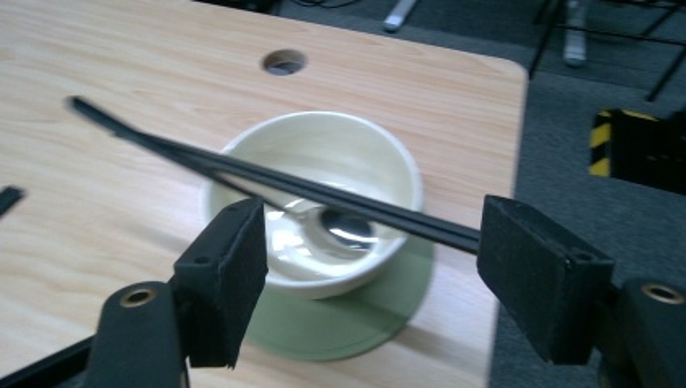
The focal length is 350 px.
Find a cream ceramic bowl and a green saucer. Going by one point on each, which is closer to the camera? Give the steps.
Cream ceramic bowl: at (329, 147), depth ~ 24.4 cm
Green saucer: at (327, 328), depth ~ 21.6 cm
Depths: 21.6 < 24.4
Closer to the camera: green saucer
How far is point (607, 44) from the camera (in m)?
1.520
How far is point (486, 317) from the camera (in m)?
0.222
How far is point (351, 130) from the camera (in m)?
0.232
